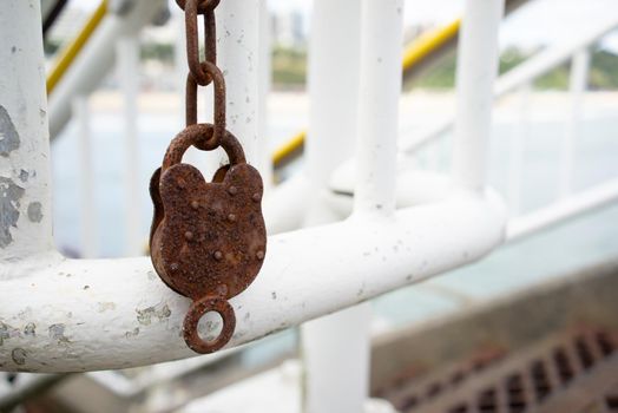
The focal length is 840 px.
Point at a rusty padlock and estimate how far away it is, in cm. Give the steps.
Pixel: (206, 230)
Edge pixels: (204, 124), (211, 351)
Size in the image = √((211 - 204)² + (351 - 124)²) = 227 px
True size ≈ 13.0 cm
Depth = focal length · true size / size in the image = 840 · 13.0 / 227 = 48.1 cm
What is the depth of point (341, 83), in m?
0.708
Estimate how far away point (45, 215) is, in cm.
48.2
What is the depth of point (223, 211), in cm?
48.1
